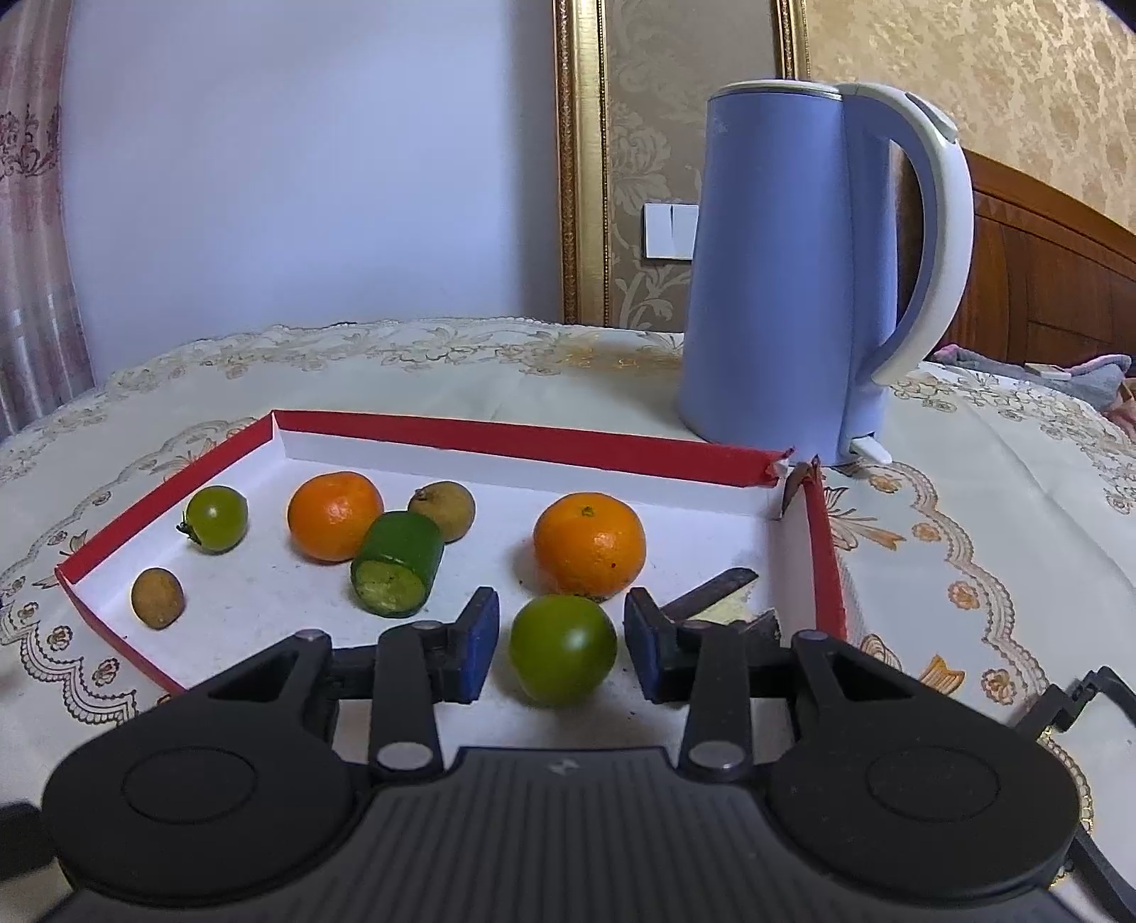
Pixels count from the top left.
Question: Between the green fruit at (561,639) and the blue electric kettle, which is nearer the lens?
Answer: the green fruit

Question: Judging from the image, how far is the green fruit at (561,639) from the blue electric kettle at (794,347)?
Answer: 8.6 inches

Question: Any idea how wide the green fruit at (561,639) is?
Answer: 1.3 inches

